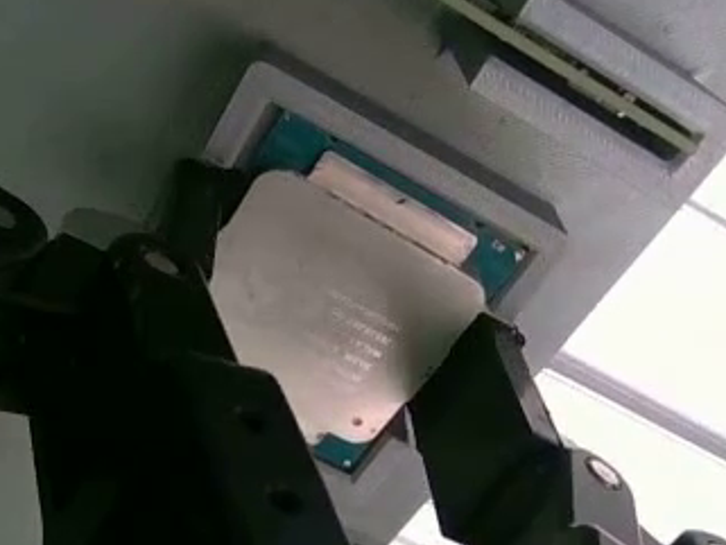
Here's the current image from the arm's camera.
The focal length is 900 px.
Query: Which has the lower depth value, the spot at 679,460 or the cpu at pixel 349,322? Answer in JSON.
Result: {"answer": "cpu at pixel 349,322"}
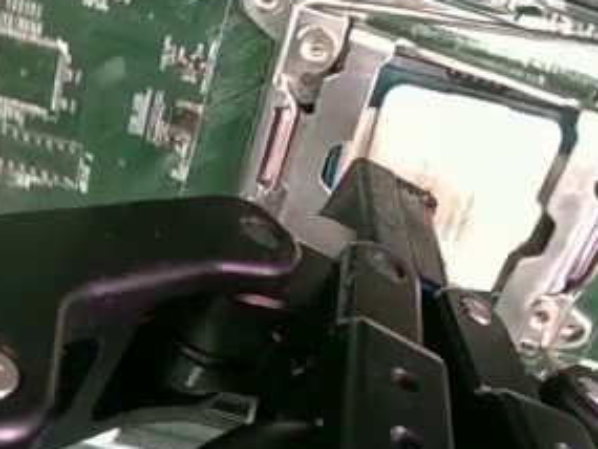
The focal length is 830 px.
Query: Which has the lower depth value, the spot at 414,227 or the spot at 584,231? Answer in JSON.
Result: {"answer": "spot at 414,227"}
